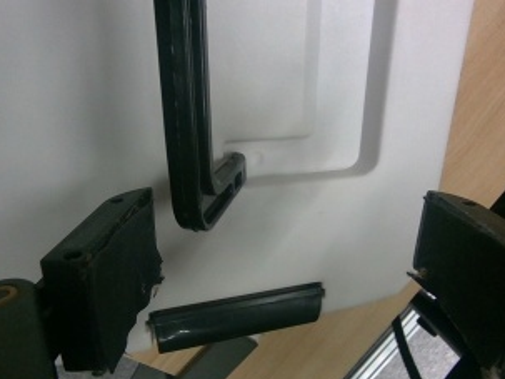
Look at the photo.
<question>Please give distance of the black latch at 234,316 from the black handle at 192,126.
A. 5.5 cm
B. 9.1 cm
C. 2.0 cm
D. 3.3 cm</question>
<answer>B. 9.1 cm</answer>
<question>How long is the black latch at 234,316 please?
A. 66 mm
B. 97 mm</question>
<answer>A. 66 mm</answer>
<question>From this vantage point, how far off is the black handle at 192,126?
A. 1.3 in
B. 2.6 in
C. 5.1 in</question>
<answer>B. 2.6 in</answer>
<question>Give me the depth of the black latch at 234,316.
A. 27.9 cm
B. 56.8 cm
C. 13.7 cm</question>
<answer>C. 13.7 cm</answer>
